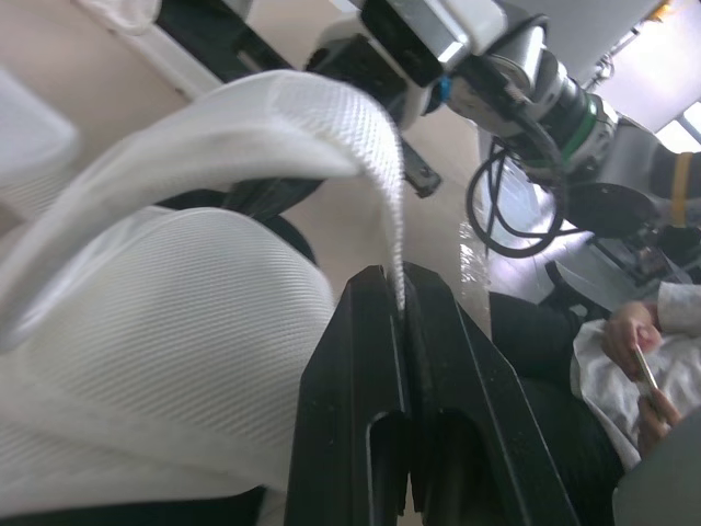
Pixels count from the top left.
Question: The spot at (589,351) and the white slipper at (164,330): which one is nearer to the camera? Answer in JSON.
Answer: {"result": "white slipper at (164,330)"}

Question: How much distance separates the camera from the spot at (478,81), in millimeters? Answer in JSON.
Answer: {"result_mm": 180}

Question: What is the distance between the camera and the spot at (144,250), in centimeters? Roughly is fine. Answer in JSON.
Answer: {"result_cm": 10}

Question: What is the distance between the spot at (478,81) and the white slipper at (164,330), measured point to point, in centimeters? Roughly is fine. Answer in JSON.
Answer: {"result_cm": 16}

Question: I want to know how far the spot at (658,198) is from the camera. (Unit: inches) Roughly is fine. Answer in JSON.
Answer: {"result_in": 11}

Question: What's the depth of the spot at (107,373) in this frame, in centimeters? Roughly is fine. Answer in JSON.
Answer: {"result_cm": 8}

